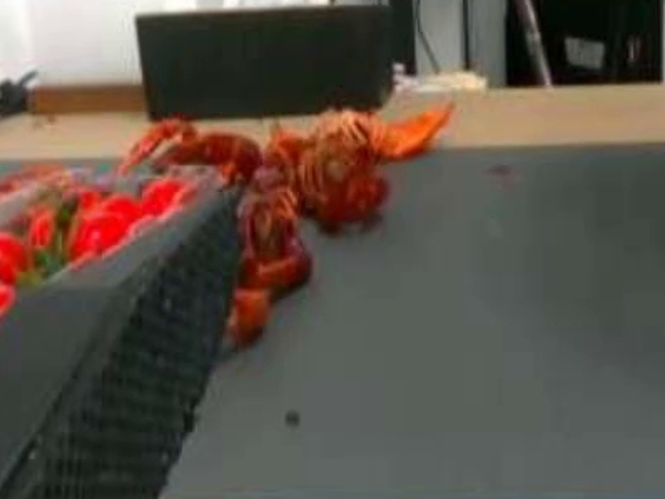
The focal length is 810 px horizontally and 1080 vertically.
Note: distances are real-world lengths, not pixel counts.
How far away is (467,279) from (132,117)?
1.874ft

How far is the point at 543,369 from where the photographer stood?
0.299 metres

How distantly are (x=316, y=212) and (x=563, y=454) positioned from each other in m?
0.261

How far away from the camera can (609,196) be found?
473 millimetres

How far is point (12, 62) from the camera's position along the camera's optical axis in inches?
39.96

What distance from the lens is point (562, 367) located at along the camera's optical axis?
0.300 meters

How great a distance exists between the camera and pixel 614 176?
50.8 centimetres

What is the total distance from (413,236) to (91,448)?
1.217ft

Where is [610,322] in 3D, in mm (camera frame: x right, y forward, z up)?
(115, 325, -24)

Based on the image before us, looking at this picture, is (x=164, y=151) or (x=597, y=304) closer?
(x=597, y=304)

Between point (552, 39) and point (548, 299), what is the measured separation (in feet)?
7.644

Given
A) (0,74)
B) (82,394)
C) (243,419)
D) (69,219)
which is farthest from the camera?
(0,74)

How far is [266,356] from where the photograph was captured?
13.41 inches

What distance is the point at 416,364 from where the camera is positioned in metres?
0.316

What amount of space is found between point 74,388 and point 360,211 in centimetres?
39.3

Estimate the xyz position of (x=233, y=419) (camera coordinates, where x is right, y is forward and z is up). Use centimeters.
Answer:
(-3.3, 30.2, -4.5)

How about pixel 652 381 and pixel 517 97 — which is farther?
pixel 517 97

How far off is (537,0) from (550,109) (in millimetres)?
1961

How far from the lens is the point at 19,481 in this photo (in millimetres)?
79

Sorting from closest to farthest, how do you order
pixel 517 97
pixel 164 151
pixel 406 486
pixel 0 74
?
pixel 406 486, pixel 164 151, pixel 517 97, pixel 0 74

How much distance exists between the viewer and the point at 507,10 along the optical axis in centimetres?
254.1

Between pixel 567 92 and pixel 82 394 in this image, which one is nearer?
pixel 82 394

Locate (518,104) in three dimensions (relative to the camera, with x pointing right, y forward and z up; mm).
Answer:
(177, 752, 103)
